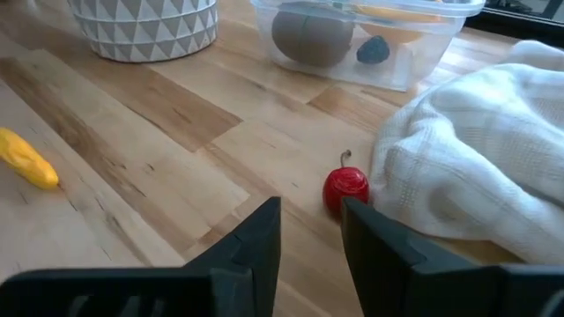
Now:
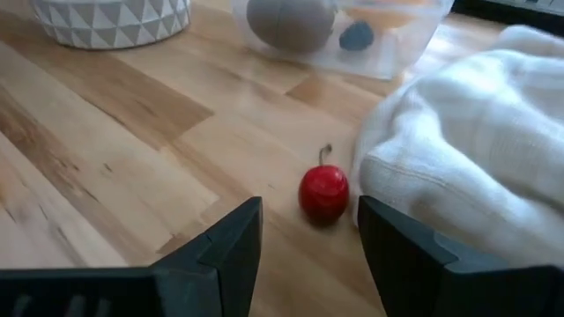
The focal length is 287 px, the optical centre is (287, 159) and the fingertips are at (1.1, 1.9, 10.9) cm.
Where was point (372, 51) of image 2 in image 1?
[387, 64]
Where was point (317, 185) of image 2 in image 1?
[339, 184]
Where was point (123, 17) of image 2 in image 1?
[160, 33]
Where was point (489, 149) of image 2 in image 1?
[499, 153]
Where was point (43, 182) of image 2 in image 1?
[97, 178]
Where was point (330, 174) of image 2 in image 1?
[352, 175]
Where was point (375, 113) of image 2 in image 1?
[392, 121]
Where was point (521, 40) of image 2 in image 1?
[531, 55]
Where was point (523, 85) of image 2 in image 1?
[532, 96]
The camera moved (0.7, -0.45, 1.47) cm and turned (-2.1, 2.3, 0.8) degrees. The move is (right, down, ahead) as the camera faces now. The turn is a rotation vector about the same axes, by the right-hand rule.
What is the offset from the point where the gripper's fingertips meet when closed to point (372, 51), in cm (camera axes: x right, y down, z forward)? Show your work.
In image 1: (387, 64)
Lens distortion: small
With the camera's turn undone = (387, 64) rotated by (2.1, -2.3, -0.8) degrees = (374, 52)
Disparity in x = 374 - 372 = 2 px, too small to triangulate
Depth by eye: about 19.9 cm
Right of the camera = (x - centre x) * depth / focal length = (372 - 287) * 19.9 / 287 = 5.9 cm
Down from the camera = (y - centre y) * depth / focal length = (51 - 159) * 19.9 / 287 = -7.5 cm
Offset = (right, down, depth) - fingertips = (5.9, -7.5, 19.9) - (1.1, 1.9, 10.9) = (4.8, -9.4, 9.0) cm
Would closing now pinch that exact spot? no
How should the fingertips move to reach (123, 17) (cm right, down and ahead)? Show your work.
In image 1: (160, 33)
Lens distortion: small
With the camera's turn undone = (160, 33) rotated by (2.1, -2.3, -0.8) degrees = (142, 20)
Disparity in x = 142 - 123 = 19 px
Pixels from centre = 142 - 287 = -145 px
Depth = (focal length * move right - pixels from centre * move ahead) / disparity = (287 * 0.7 - (-145) * 1.47) / 19 = (200.9 - (-213.15)) / 19 = 414.05 / 19 = 21.8 cm
Right of the camera: about -12.6 cm
Down from the camera: about -11.0 cm
Offset = (right, down, depth) - fingertips = (-12.6, -11.0, 21.8) - (1.1, 1.9, 10.9) = (-13.7, -12.9, 10.9) cm
Would closing now pinch that exact spot? no
